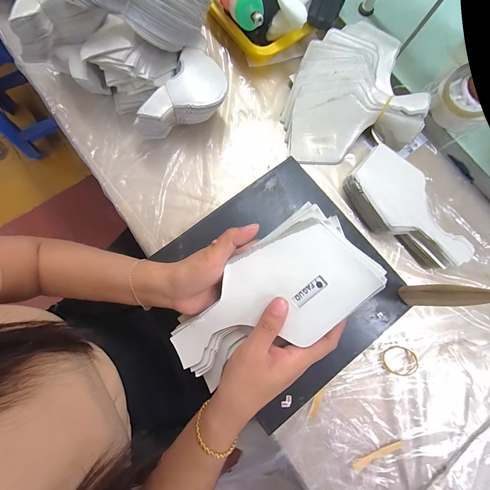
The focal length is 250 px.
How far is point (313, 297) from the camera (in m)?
0.24
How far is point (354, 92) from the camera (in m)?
0.40
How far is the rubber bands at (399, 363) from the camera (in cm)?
38.1
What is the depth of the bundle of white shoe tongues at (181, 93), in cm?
41.5
